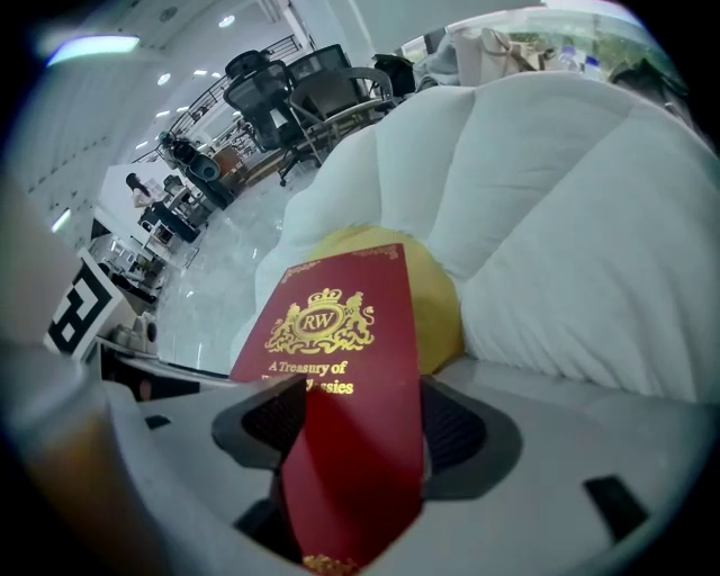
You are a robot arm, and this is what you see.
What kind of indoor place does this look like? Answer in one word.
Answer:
Office
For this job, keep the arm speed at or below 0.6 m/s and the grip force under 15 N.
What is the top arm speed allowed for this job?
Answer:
The top arm speed allowed is 0.6 m/s.
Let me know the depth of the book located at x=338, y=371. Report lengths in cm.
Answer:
9.9 centimeters
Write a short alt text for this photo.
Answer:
A gripper holds a dark red book with gold lettering in front of a puffy white cushion.
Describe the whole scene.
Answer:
A gripper with dark fingers is holding a red book with a gold crest on its cover. Behind it is a large white padded cushion with a yellow part in the middle. Farther back, a bright room with a shiny floor has mesh office chairs and a person standing near a desk.
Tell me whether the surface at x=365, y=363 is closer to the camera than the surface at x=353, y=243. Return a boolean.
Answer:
true
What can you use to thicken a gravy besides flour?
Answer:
Cornstarch mixed with cold water
